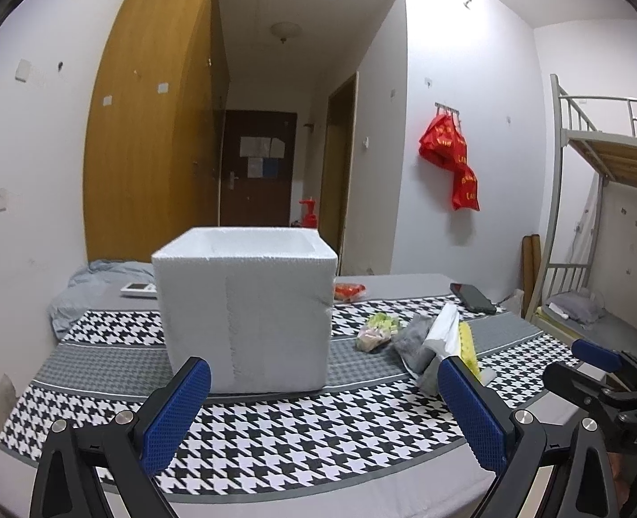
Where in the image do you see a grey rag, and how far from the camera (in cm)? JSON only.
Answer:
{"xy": [415, 338], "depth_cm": 34.5}

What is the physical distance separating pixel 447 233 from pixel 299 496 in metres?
1.77

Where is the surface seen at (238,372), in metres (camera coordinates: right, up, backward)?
(-0.086, -0.119, -0.267)

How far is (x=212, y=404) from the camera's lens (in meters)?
0.26

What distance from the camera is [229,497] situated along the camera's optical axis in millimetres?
150

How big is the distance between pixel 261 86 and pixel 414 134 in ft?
9.96

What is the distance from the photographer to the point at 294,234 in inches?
15.54

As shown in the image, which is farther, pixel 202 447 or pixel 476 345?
pixel 476 345

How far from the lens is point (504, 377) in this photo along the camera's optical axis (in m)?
0.31

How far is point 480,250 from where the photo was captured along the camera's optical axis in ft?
5.83

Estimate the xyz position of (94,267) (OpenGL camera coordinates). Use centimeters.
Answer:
(-130.1, -1.9, -119.9)

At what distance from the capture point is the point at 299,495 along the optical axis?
16.1cm

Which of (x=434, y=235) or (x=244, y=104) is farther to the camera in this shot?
(x=244, y=104)

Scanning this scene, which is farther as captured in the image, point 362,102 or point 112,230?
point 362,102

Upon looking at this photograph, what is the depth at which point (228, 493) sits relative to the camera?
0.502ft

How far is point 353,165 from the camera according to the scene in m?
2.16

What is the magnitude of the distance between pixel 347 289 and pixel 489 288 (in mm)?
1897

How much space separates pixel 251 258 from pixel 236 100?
4.07 meters

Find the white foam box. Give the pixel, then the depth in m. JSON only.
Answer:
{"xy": [243, 319], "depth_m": 0.252}
